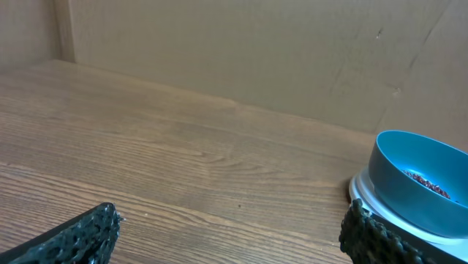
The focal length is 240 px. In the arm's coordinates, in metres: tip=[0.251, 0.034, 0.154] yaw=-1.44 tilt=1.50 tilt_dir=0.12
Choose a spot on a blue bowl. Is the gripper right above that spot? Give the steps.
Blue bowl: pixel (406, 151)
Where the gripper would land: below the picture
Gap right in the picture ≈ 0.300 m
Gap up in the picture ≈ 0.252 m
Picture right, in the arm's axes = (cos(yaw), sin(yaw)) = (cos(-1.44), sin(-1.44)) = (0.130, -0.991)
Picture up, in the arm's axes = (-sin(yaw), cos(yaw)) = (0.991, 0.130)
Move = gap right * picture right + gap up * picture up = 0.300 * (0.130, -0.991) + 0.252 * (0.991, 0.130) = (0.289, -0.265) m
Target = tip + move = (0.251, 0.034) + (0.289, -0.265) = (0.540, -0.231) m
Length of the move = sqrt(0.289^2 + (-0.265)^2) = 0.392 m
Lined up (within 0.02 m)? 0.392 >= 0.02, so no
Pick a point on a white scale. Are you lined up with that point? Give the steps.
White scale: pixel (454, 246)
Where the gripper would land: below the picture
Gap right in the picture ≈ 0.302 m
Gap up in the picture ≈ 0.118 m
Picture right, in the arm's axes = (cos(yaw), sin(yaw)) = (cos(-1.44), sin(-1.44)) = (0.130, -0.991)
Picture up, in the arm's axes = (-sin(yaw), cos(yaw)) = (0.991, 0.130)
Move = gap right * picture right + gap up * picture up = 0.302 * (0.130, -0.991) + 0.118 * (0.991, 0.130) = (0.156, -0.284) m
Target = tip + move = (0.251, 0.034) + (0.156, -0.284) = (0.407, -0.250) m
Length of the move = sqrt(0.156^2 + (-0.284)^2) = 0.324 m
Lined up (within 0.02 m)? 0.324 >= 0.02, so no
